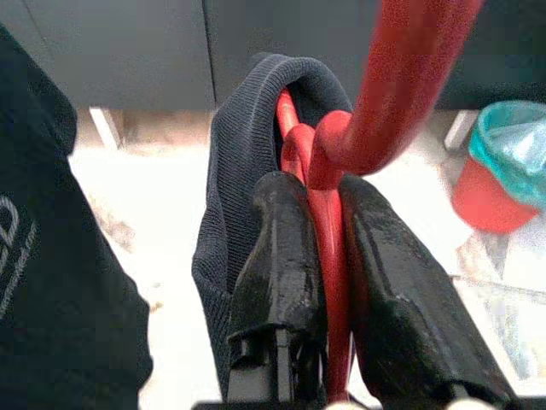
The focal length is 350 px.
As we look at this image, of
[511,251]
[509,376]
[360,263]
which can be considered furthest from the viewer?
[511,251]

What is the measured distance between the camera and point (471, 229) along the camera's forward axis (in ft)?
3.078

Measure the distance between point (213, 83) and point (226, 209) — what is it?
2.726 ft

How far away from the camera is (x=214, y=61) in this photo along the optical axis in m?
0.828

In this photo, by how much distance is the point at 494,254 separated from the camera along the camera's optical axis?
888mm

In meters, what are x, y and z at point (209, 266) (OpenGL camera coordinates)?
(-0.019, -0.019, -0.101)

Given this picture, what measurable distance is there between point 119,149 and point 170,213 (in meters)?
0.355

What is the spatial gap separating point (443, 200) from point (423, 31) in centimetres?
106.5

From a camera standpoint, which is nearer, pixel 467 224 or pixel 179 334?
pixel 179 334

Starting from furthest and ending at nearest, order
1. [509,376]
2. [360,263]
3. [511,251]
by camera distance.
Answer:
[511,251] → [509,376] → [360,263]

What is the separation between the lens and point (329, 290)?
7.1 centimetres

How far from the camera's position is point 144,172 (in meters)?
1.087

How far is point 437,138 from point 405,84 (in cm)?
126.2

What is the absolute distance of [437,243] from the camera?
90.8cm

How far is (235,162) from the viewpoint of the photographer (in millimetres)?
121

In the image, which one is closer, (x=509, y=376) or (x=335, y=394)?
(x=335, y=394)

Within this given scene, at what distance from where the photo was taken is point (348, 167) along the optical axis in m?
0.059

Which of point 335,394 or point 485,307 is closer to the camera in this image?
point 335,394

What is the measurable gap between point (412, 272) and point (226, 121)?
0.306 ft

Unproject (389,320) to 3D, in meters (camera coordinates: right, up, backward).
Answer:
(0.019, -0.019, -0.056)

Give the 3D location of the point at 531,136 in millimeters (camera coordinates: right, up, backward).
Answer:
(600, 153, -801)

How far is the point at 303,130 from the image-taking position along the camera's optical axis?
9.1 centimetres

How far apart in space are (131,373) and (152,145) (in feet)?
2.619
